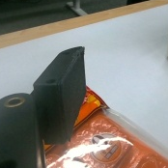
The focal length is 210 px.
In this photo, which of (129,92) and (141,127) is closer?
(141,127)

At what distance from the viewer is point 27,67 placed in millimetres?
359

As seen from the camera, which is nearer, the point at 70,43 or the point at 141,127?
the point at 141,127

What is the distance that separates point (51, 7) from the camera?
1.983 meters

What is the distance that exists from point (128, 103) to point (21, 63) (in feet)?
0.617

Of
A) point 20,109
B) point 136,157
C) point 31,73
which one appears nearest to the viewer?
point 20,109

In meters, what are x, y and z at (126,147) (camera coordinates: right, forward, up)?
(0.047, 0.231, -0.070)

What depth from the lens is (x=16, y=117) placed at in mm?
70

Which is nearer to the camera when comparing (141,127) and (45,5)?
(141,127)

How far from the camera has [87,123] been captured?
0.258 metres

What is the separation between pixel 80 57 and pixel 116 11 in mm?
500

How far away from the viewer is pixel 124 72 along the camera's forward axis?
13.72 inches

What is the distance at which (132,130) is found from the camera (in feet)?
0.849

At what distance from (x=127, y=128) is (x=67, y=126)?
0.189m

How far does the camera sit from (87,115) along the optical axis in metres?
0.268

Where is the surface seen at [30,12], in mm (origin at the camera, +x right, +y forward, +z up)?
(-453, 1906, 626)

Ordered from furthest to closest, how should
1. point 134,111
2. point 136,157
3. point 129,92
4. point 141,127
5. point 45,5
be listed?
point 45,5, point 129,92, point 134,111, point 141,127, point 136,157

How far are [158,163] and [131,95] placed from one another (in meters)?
0.118

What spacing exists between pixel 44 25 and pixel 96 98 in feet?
0.894

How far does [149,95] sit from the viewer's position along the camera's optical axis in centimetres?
31.1

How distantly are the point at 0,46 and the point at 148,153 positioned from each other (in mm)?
329

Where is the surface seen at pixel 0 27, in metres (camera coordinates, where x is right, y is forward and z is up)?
(-0.613, 1.704, 0.429)

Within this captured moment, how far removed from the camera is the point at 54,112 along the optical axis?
79 mm
